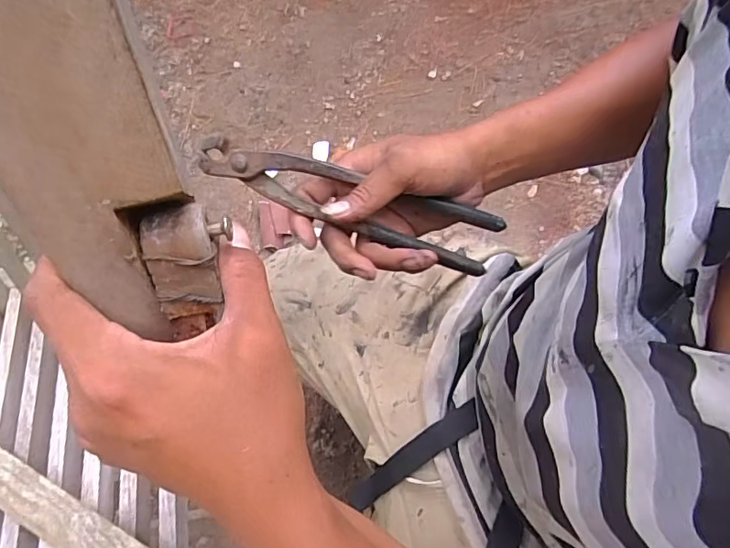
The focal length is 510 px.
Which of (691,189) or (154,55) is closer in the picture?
(691,189)

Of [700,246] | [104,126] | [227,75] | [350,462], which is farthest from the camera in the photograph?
[227,75]

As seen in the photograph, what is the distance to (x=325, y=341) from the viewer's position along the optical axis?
613 millimetres

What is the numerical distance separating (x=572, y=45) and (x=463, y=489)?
110.3cm

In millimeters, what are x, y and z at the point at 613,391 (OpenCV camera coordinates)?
(136, 65, 294)

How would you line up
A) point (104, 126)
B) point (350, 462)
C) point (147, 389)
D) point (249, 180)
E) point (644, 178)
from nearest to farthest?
point (104, 126)
point (147, 389)
point (644, 178)
point (249, 180)
point (350, 462)

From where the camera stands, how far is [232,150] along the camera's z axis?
341 mm

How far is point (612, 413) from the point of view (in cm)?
29.4

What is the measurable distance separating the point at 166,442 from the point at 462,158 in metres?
0.259

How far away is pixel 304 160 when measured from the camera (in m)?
0.349

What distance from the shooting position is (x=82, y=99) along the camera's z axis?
16.2 cm

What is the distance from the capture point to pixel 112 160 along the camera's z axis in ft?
0.586

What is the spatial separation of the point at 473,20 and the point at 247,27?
55.7cm

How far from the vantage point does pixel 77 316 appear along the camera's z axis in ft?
0.646

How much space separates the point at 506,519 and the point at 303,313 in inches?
12.35

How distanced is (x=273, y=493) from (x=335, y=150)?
3.075 ft

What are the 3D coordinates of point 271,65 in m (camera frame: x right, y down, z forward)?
(-0.221, -0.490, 1.193)

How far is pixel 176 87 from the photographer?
1177 millimetres

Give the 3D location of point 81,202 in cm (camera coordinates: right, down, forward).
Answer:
(-10.7, -2.7, 18.6)

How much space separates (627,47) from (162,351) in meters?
0.427

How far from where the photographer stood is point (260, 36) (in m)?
1.240

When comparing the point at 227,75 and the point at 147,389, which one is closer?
the point at 147,389

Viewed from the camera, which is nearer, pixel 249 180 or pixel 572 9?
pixel 249 180
